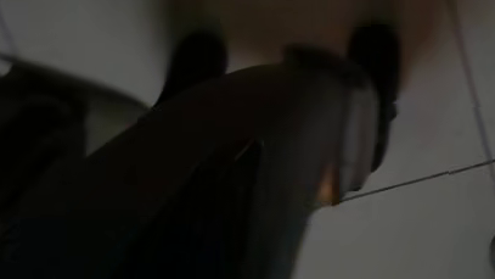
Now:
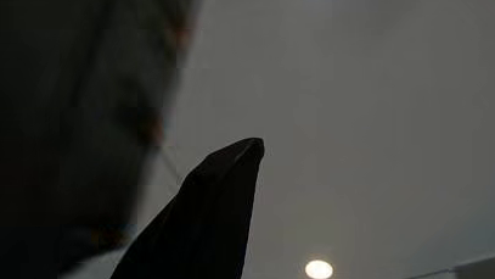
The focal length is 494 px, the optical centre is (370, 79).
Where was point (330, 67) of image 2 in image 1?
out of view
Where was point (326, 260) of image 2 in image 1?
out of view
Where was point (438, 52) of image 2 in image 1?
out of view
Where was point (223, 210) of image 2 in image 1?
on the gripper
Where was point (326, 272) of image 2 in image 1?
out of view
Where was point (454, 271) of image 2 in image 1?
out of view
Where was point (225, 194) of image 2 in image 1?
on the gripper
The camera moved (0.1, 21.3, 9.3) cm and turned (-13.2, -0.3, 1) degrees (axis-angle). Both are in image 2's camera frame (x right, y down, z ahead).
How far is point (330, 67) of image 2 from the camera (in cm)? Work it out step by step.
Same point in image 1: out of view, so can't triangulate
Estimated depth ~ 62.7 cm
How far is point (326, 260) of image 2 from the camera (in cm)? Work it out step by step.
Same point in image 1: out of view, so can't triangulate
Estimated depth ~ 77.9 cm
